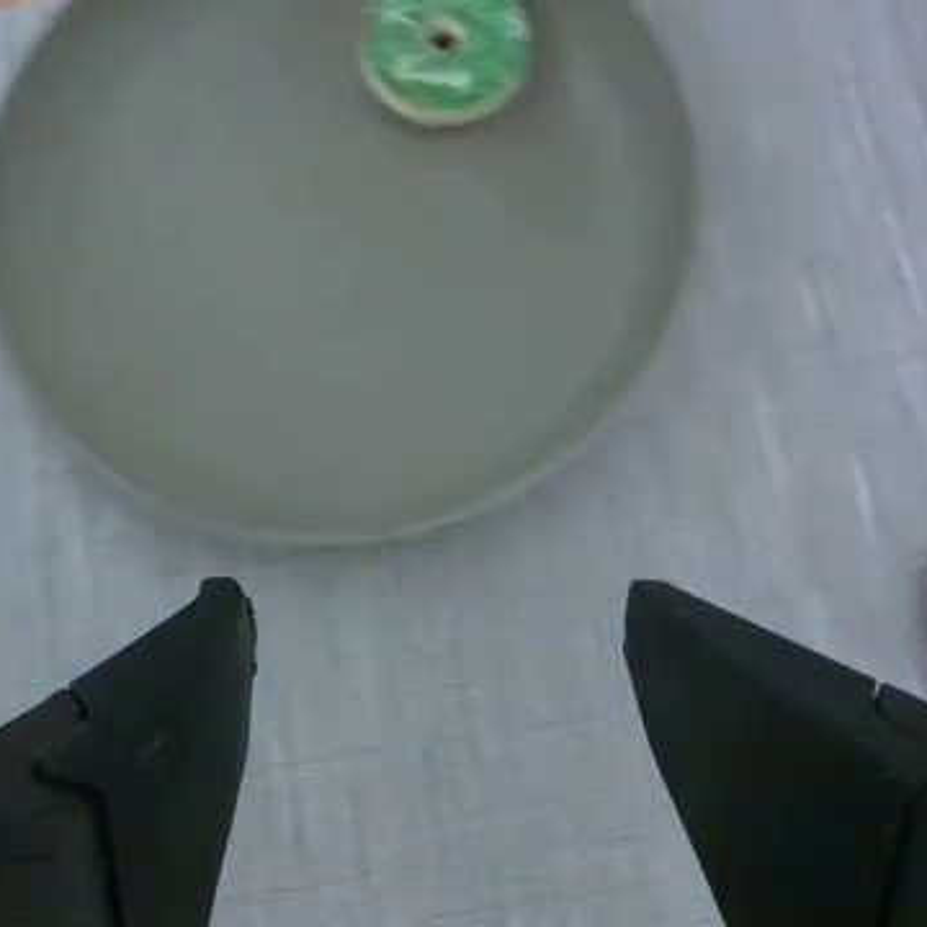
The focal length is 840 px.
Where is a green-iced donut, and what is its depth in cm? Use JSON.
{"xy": [449, 47], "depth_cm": 23.8}
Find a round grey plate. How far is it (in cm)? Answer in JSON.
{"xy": [336, 299], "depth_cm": 24.0}
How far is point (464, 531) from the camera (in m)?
0.231
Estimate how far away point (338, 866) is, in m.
0.215
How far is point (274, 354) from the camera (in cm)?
23.8
